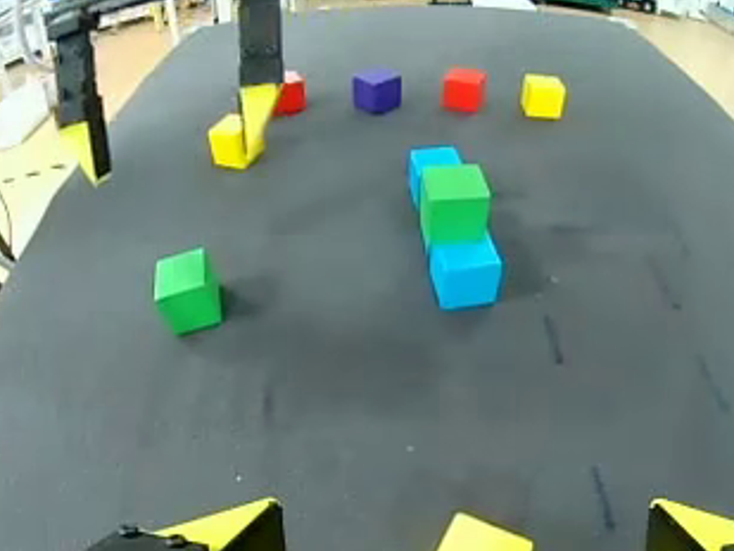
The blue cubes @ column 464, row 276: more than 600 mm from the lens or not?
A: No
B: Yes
A
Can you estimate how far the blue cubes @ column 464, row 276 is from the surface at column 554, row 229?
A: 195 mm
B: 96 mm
B
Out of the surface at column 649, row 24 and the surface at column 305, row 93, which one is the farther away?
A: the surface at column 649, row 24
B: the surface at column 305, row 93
A
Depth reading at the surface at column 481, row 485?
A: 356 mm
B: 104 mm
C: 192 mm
C
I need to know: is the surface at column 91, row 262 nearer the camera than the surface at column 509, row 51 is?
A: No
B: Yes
B
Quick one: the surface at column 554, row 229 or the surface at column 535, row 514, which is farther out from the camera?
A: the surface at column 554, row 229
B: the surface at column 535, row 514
A
